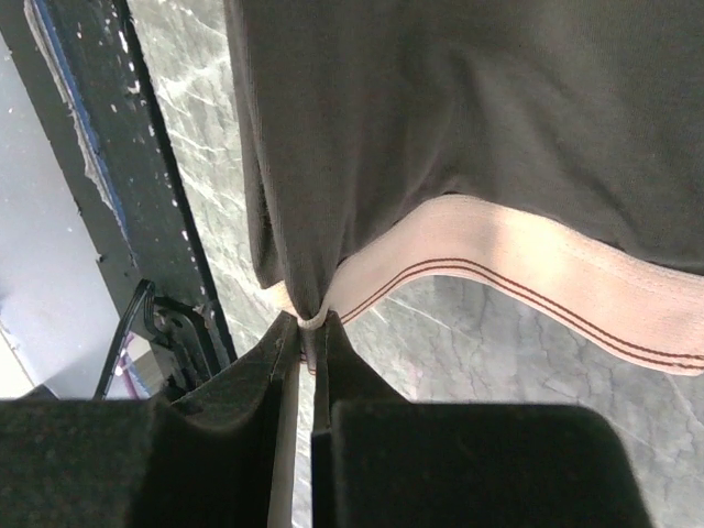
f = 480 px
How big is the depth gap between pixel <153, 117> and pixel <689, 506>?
Approx. 6.0 cm.
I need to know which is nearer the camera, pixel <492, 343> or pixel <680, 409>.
Pixel <680, 409>.
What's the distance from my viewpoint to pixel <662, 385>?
Approx. 16.1 cm.
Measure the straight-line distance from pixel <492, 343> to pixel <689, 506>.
Approx. 8.9 cm.
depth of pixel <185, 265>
Approx. 29.0 cm.
